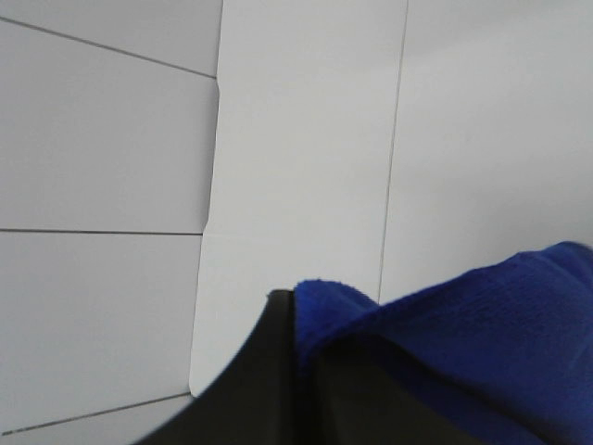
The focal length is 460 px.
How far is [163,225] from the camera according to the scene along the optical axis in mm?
1073

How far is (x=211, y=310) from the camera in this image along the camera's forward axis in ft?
3.650

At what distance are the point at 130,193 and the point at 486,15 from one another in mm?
777

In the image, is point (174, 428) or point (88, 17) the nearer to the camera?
point (174, 428)

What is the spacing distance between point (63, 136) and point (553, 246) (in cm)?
88.4

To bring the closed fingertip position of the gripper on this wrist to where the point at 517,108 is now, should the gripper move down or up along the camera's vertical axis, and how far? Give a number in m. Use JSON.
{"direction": "up", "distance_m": 0.148}

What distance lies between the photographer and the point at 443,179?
645mm

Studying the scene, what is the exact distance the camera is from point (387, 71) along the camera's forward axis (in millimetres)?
731

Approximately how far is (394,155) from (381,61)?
15.8 cm

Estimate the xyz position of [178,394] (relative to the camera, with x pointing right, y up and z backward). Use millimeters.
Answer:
(-287, -474, -1137)

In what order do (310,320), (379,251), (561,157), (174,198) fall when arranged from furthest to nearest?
(174,198) > (379,251) > (561,157) > (310,320)

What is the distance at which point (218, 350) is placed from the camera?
1082mm

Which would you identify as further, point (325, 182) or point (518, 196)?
point (325, 182)

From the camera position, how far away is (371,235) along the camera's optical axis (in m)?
0.740

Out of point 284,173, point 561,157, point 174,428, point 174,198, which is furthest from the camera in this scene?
point 174,198

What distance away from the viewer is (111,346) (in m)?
1.027

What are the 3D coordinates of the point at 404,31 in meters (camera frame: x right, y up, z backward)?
(0.170, 0.265, -0.712)

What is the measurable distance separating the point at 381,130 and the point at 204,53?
579 millimetres

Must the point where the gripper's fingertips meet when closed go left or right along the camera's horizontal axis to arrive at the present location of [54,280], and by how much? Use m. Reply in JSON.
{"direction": "left", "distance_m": 0.491}

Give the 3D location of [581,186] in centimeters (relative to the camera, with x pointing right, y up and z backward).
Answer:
(31.7, 1.7, -51.0)

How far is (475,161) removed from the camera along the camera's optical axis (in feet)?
1.995

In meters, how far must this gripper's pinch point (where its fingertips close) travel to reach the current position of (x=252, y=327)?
0.898

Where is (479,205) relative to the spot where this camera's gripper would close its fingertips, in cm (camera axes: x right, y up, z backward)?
(24.2, 2.8, -48.0)

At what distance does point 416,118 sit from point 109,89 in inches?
25.94

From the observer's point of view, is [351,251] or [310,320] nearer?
[310,320]

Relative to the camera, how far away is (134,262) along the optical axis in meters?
1.040

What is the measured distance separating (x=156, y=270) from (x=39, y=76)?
0.473 metres
